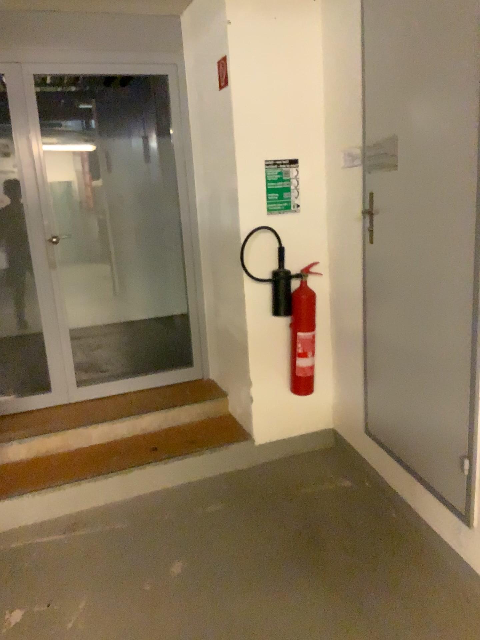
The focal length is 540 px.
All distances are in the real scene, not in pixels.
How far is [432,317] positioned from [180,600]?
1.47 m

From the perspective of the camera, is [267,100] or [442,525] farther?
[267,100]

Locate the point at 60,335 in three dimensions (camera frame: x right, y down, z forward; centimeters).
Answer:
(-112, 14, 336)

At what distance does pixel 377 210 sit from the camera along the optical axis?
239cm

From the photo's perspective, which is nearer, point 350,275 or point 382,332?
point 382,332

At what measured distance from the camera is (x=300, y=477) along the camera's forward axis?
293 cm

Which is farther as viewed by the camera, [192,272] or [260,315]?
[192,272]

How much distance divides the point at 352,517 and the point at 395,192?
1.51m

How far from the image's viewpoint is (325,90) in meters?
2.75

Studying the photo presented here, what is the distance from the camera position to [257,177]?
2.81 m

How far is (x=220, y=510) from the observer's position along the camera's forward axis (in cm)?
267

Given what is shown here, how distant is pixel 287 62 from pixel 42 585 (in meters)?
2.69

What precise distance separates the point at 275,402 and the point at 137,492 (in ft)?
2.95

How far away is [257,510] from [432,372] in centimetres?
115

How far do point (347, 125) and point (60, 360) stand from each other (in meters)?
2.19

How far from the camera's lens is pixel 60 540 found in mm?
2523

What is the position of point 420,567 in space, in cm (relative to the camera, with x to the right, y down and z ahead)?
(74, 104, 219)

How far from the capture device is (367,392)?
2721mm

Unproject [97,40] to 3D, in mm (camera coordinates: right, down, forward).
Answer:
(-819, -1581, 3107)

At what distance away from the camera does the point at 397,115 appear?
2111 mm

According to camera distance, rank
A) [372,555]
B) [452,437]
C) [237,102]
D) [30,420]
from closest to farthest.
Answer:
[452,437], [372,555], [237,102], [30,420]

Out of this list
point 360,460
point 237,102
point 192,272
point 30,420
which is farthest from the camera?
point 192,272

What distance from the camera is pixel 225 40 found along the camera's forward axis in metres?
2.68
